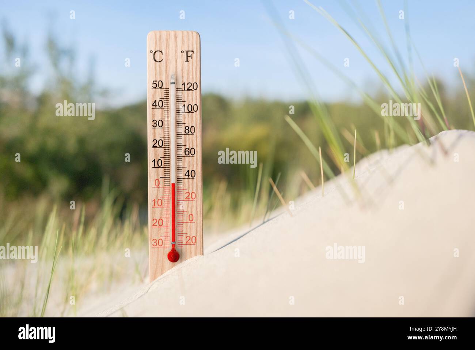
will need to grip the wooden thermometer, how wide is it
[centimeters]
Roughly 3.9 centimeters
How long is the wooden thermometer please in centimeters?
Roughly 18.0 centimeters
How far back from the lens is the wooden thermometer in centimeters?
Roughly 33.8 centimeters
